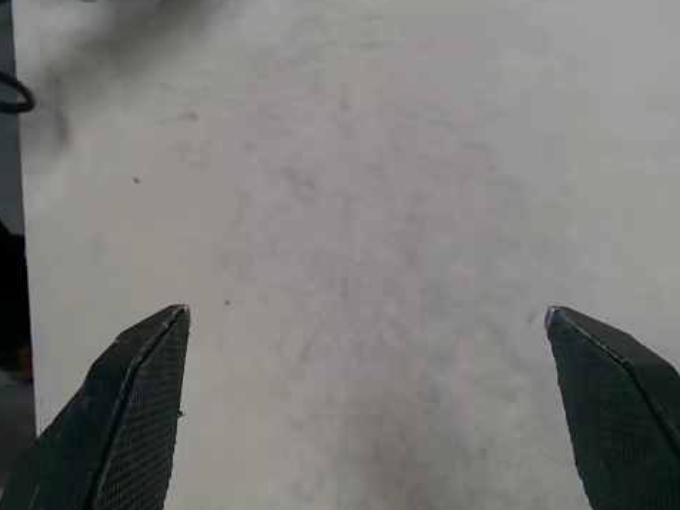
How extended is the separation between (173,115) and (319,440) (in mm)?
175

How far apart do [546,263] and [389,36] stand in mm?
143

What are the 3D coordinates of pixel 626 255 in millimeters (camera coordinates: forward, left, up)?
(179, -89, 0)

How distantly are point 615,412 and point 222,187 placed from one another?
179 millimetres

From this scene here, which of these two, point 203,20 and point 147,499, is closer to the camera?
point 147,499

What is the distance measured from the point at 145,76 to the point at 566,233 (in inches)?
8.78

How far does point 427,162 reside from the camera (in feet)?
0.710

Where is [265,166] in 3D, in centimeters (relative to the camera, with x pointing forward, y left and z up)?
(23.3, 3.2, 3.7)

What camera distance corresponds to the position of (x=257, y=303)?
0.640 ft

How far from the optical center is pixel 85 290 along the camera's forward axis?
214 millimetres

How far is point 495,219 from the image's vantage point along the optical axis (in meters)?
0.196

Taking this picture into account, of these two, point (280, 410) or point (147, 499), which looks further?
point (280, 410)

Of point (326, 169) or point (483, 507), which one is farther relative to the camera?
point (326, 169)

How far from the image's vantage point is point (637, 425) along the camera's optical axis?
3.04 inches

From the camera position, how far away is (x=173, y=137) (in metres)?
0.255

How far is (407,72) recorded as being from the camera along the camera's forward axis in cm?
24.9

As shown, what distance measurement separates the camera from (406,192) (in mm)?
210

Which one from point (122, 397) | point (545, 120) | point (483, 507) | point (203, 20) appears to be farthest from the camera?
point (203, 20)

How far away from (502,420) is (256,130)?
0.517ft

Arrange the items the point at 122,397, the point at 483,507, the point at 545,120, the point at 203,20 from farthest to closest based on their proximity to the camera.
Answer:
the point at 203,20 > the point at 545,120 > the point at 483,507 > the point at 122,397

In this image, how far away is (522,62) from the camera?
9.37 inches

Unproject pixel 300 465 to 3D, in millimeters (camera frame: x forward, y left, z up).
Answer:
(162, 12, -61)

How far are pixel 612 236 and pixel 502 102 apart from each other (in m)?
0.073
